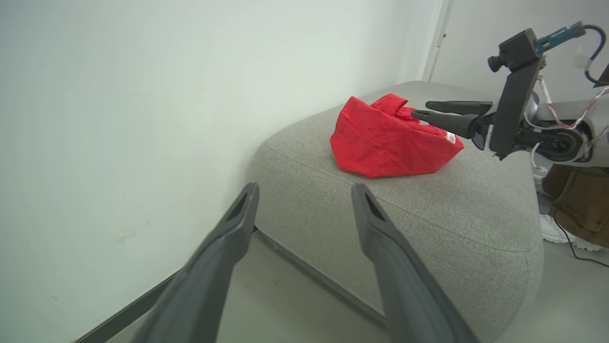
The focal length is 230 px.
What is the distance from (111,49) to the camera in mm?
293

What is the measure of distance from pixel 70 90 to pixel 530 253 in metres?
0.652

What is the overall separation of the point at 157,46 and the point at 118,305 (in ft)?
1.605

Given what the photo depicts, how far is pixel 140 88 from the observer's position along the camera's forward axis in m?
0.339

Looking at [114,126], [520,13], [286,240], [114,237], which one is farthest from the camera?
[520,13]

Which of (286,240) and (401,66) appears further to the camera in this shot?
(401,66)

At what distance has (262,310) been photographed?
1.713 feet

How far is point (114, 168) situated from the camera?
0.352 meters

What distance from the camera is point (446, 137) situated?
367 millimetres

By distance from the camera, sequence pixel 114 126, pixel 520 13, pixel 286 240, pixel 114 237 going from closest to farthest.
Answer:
pixel 114 126 → pixel 114 237 → pixel 286 240 → pixel 520 13

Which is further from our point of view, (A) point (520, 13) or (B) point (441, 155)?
(A) point (520, 13)

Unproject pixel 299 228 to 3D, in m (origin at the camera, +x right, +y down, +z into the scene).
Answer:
(-0.012, 0.096, 0.470)

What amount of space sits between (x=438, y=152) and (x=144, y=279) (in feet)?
2.023

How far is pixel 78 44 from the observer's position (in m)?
0.265

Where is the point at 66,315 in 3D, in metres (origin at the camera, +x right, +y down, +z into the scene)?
(-0.413, 0.232, 0.366)

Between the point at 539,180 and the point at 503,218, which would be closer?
the point at 503,218

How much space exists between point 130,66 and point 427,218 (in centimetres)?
48.9

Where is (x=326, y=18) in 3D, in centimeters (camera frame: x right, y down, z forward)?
(5.2, -42.4, 59.2)

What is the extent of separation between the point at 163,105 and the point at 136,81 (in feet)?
0.169

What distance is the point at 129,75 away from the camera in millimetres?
321

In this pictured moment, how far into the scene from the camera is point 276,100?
57.8 centimetres

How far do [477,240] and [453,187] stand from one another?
9.2 centimetres

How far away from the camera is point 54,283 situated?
0.336m
